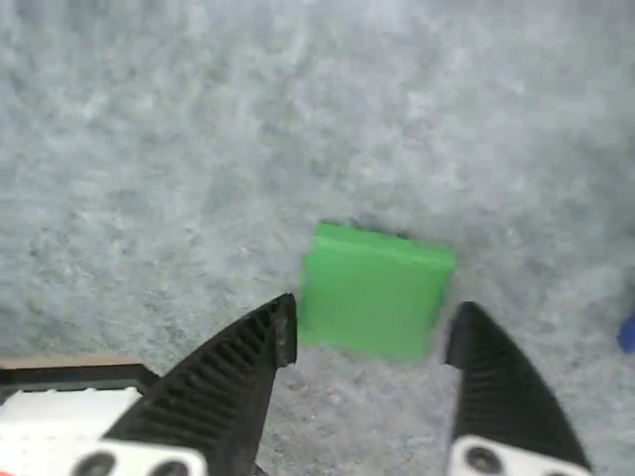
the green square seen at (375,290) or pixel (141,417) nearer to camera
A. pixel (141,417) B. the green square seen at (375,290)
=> A
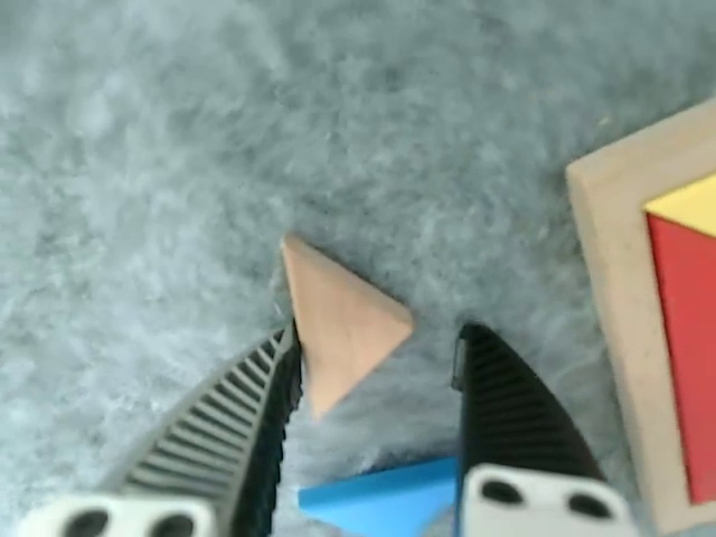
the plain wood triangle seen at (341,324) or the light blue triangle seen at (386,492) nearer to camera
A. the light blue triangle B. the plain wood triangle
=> B
